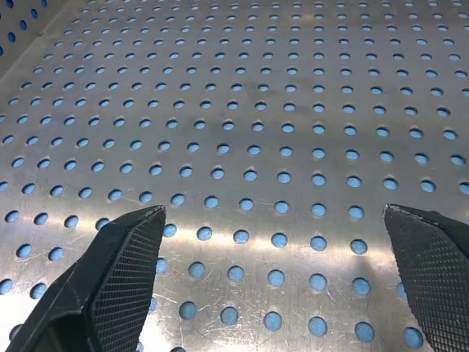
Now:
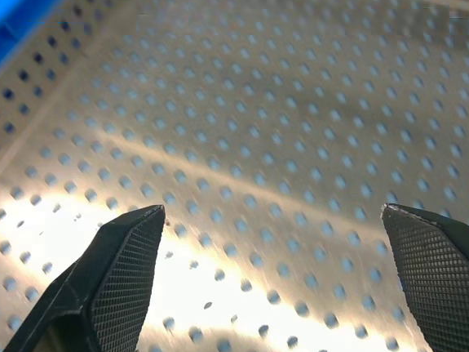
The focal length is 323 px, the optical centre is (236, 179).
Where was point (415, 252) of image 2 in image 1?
on the gripper
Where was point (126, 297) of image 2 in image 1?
on the gripper
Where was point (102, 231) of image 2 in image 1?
on the gripper
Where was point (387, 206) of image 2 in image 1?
on the gripper
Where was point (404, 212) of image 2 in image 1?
on the gripper
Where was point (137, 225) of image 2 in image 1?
on the gripper
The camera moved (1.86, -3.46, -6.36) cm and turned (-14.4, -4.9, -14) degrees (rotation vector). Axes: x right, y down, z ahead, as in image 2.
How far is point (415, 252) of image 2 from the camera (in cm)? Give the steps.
Same point in image 1: it moves with the camera, so can't triangulate
Depth ≈ 8.5 cm
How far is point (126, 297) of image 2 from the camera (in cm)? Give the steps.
Same point in image 1: it moves with the camera, so can't triangulate
Depth ≈ 7.2 cm
